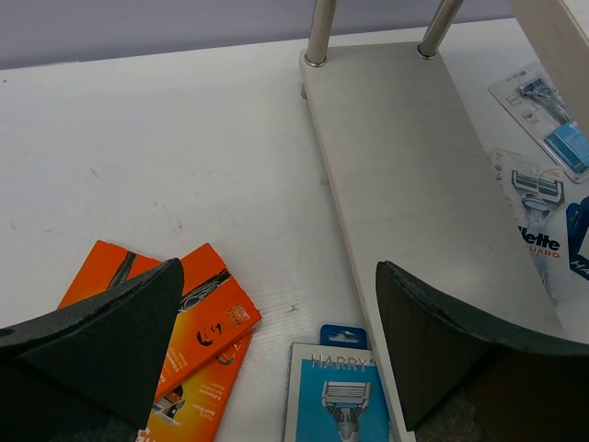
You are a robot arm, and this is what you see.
Question: Between pixel (463,329) and pixel (188,223), how much farther out is the latter?
Answer: 14.2 inches

Question: Estimate the distance between the camera and pixel (221,15).
Answer: 20.1 inches

Question: From the camera, how far is pixel (578,166)?
Answer: 20.1 inches

Question: I'm trying to tell which is farther from the camera, pixel (484,239) or pixel (17,84).
Answer: pixel (17,84)

Question: I need to know: is pixel (586,361) over 4.3 inches from the camera?
Answer: no

